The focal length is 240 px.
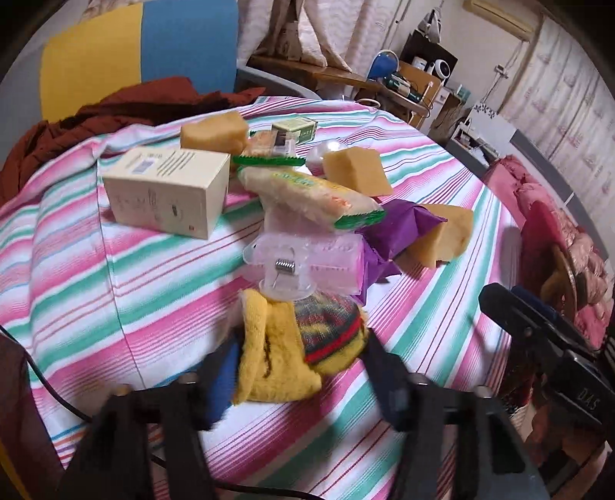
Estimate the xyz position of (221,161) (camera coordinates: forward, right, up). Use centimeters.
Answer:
(15.7, -6.1, 8.0)

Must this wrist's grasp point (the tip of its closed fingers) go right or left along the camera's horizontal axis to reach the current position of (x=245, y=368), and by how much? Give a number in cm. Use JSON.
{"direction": "left", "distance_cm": 2.4}

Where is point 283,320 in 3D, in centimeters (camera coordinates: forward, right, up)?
(10.1, -0.8, -2.3)

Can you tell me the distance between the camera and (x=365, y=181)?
0.218 meters

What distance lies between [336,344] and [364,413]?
0.208 ft

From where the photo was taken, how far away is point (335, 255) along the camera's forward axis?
11.9cm

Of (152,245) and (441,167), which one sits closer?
(152,245)

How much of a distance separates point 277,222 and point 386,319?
10.6cm

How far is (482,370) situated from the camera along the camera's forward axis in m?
0.156

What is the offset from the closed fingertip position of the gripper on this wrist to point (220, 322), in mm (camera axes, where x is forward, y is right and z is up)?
(8, -51, 1)

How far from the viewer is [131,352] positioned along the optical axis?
0.356 feet

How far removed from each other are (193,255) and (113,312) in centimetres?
7.4

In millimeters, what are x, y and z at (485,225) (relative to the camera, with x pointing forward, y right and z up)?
(319, 322, 76)

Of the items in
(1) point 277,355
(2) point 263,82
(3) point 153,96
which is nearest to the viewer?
(1) point 277,355

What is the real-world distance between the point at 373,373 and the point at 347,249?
0.212 feet

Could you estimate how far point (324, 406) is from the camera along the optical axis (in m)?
0.121

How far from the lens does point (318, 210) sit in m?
0.130

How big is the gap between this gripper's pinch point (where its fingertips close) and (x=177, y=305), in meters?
0.081

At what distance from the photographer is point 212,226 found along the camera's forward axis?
6.92 inches

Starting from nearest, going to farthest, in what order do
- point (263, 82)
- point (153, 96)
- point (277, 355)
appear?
point (277, 355) → point (153, 96) → point (263, 82)

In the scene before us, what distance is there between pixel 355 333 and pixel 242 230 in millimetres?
126

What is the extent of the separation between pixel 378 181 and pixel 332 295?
0.174 m

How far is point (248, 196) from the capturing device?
0.214 m

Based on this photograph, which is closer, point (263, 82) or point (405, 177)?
point (405, 177)

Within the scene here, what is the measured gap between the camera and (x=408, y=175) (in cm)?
32.5

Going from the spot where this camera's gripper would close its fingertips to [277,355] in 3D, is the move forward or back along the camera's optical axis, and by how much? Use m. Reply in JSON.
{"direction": "back", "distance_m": 0.031}
